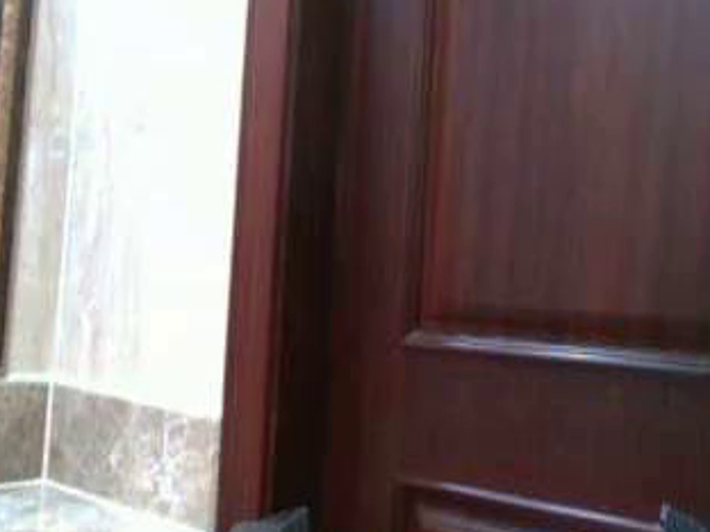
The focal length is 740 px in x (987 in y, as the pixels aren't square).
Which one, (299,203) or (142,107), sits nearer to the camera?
(299,203)

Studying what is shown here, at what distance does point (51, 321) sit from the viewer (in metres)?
1.20

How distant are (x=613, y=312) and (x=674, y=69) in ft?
0.68

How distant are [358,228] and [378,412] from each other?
7.32 inches

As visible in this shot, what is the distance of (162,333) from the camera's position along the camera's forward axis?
1.07m

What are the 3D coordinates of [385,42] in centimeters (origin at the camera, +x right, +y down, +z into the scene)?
(4.4, -22.5, 100.2)

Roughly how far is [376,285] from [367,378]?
0.09 metres

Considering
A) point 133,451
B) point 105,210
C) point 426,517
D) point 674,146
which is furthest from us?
point 105,210

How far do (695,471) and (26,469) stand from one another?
3.069 ft

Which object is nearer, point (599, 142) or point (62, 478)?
point (599, 142)

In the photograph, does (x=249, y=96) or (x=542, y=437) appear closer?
(x=542, y=437)

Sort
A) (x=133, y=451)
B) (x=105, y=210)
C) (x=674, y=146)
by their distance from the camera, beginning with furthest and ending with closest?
(x=105, y=210)
(x=133, y=451)
(x=674, y=146)

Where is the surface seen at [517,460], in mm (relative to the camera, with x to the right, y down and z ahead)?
(189, 168, 841)

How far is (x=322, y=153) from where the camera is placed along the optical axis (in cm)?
99.2

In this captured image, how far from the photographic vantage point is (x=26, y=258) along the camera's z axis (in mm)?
1170

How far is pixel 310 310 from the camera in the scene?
3.224 ft

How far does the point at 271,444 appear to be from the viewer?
3.068ft

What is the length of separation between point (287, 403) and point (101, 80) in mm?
530

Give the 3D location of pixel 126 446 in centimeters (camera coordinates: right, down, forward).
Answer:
(-31.0, 18.7, 106.7)

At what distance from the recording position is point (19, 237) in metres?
1.15

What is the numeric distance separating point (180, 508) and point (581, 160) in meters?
0.60

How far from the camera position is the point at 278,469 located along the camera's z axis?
37.22 inches

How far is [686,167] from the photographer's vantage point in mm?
751
